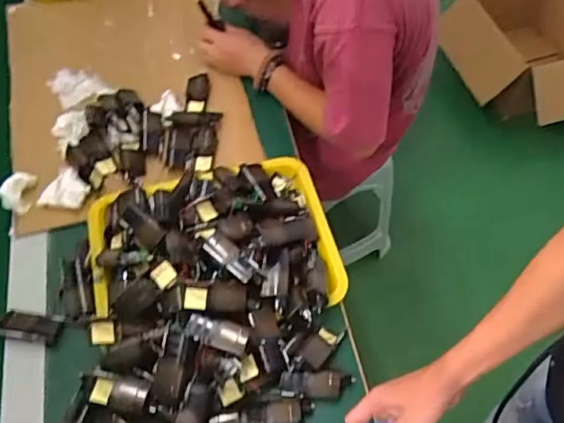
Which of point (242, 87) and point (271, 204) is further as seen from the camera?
point (242, 87)

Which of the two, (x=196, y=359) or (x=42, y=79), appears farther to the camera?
(x=42, y=79)

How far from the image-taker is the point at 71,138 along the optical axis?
2.951 feet

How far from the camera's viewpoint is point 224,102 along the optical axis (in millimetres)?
976

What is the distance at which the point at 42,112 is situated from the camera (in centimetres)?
103.6

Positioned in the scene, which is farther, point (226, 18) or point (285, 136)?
point (226, 18)

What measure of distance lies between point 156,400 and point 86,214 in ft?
1.06

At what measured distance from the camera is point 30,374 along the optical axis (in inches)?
28.44

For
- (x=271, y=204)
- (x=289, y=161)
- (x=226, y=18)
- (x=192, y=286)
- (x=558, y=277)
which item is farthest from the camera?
(x=226, y=18)

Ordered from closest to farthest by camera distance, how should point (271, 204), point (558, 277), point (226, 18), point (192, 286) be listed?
point (558, 277)
point (192, 286)
point (271, 204)
point (226, 18)

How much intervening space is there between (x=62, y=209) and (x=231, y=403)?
403mm

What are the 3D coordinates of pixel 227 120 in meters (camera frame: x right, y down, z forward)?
(-0.095, -0.160, 0.955)

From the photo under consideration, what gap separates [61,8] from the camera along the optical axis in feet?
3.53

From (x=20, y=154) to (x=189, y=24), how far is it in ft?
1.27

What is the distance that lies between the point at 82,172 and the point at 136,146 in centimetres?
9.7

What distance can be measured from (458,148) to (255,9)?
1.28 m

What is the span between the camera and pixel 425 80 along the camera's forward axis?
3.301ft

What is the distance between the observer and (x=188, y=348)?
64.8 cm

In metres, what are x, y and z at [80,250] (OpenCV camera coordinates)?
(-0.292, 0.057, 0.806)

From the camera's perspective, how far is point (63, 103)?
100.3 cm

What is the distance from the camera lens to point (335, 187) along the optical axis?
3.713 feet

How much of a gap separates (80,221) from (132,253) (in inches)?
6.96

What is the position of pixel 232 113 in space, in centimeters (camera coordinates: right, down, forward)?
(-8.7, -17.5, 96.5)
